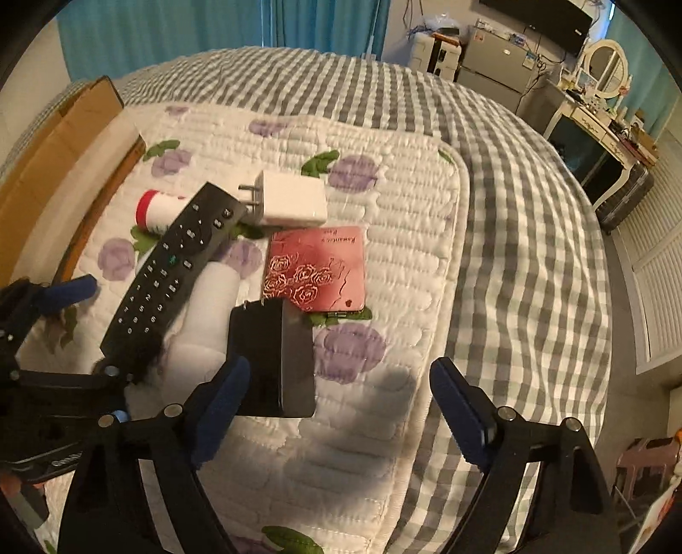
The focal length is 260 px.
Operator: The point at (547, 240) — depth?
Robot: ~151 mm
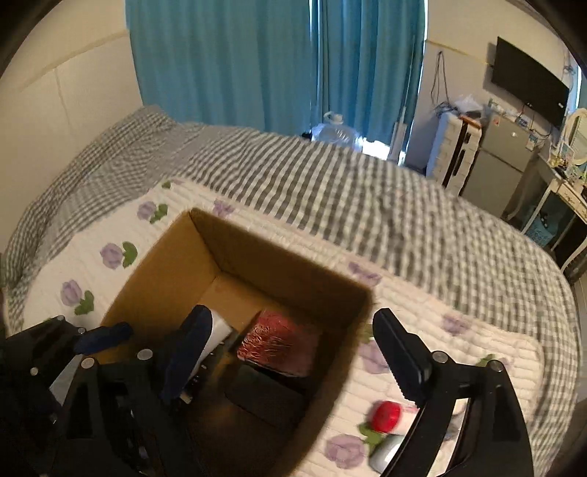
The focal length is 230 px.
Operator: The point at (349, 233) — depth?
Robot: ~289 mm
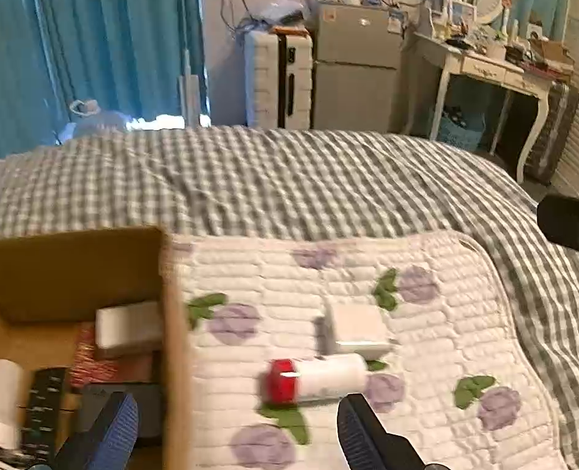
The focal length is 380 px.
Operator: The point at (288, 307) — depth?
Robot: ~342 mm
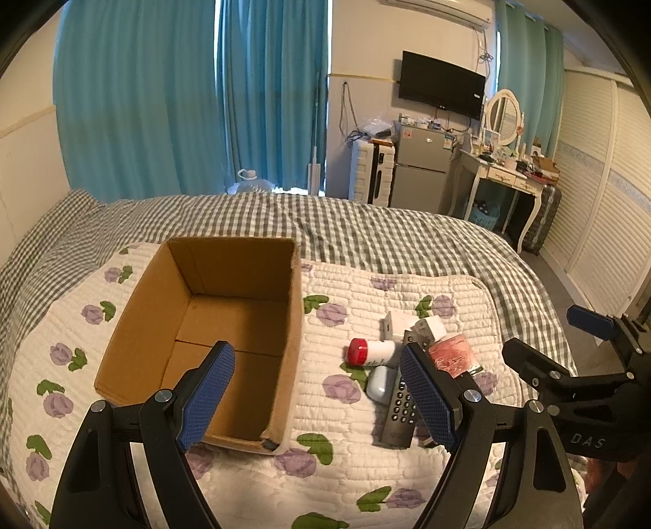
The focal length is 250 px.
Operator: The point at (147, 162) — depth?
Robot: ~1079 mm
